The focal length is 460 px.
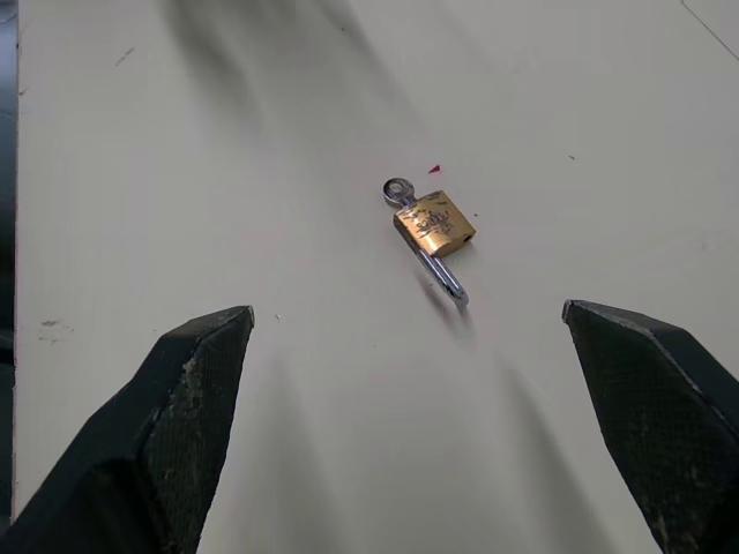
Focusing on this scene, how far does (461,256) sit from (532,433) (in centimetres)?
6.8

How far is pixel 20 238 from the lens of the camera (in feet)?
0.549

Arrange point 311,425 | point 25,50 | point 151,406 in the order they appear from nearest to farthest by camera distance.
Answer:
1. point 151,406
2. point 311,425
3. point 25,50

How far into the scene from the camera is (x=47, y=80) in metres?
0.200

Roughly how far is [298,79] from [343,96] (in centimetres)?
2.3

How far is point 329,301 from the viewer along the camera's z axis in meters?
0.164

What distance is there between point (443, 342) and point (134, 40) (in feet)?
0.656

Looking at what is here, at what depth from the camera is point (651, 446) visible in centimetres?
7.2

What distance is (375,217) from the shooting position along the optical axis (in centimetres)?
18.2

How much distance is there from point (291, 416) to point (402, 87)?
0.161m

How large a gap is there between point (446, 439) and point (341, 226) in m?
0.087

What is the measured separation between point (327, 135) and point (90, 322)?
0.391 feet

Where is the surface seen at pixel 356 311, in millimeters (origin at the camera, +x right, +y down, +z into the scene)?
(-3, 12, 163)

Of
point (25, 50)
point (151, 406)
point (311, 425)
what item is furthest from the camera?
point (25, 50)

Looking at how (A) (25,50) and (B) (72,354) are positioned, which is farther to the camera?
(A) (25,50)

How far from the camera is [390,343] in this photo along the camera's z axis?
15.9cm

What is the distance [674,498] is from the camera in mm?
67

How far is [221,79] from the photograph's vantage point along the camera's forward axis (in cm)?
20.9

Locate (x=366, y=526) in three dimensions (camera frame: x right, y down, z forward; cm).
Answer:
(0.1, 7.3, 13.1)

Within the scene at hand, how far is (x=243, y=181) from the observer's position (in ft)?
0.606

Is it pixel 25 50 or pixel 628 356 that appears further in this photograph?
pixel 25 50

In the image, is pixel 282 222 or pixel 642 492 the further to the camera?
pixel 282 222

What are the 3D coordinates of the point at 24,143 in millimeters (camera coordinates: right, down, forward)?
(-140, -55, 186)
